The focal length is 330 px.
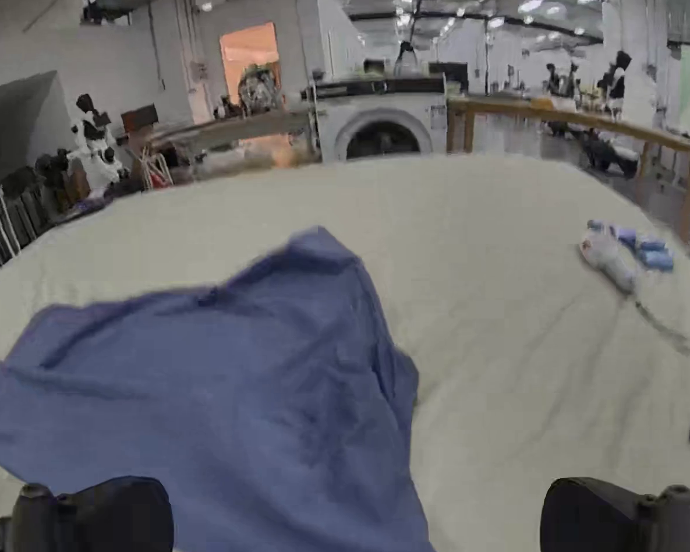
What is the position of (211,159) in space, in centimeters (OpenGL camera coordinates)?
(-91.0, 81.3, -208.6)

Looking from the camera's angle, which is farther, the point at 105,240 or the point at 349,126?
the point at 349,126

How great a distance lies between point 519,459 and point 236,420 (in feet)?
0.789

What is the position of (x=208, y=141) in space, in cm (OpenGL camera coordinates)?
(-74.8, 75.8, -165.0)

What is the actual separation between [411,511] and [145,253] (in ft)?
2.224

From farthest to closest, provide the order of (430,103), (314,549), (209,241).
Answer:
(430,103) → (209,241) → (314,549)

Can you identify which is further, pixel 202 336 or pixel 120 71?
pixel 120 71

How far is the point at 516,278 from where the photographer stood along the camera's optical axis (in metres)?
0.406

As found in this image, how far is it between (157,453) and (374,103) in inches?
58.78

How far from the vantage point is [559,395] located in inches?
9.83

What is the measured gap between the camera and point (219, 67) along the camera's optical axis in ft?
17.650

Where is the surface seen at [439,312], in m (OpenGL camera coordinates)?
(0.109, -0.041, -0.367)

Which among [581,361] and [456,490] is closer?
[456,490]

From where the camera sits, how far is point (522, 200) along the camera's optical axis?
64.4 centimetres

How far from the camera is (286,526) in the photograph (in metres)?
0.182

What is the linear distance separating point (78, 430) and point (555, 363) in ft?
1.678

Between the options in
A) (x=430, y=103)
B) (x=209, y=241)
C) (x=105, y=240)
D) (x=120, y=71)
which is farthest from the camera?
(x=120, y=71)

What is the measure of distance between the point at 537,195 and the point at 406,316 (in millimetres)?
532

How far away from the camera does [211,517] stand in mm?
189

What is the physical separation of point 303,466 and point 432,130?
1.502 m

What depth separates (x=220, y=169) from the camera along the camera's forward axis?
1.996 metres

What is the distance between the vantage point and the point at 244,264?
518 millimetres

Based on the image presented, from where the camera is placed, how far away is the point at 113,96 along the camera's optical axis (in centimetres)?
412.7
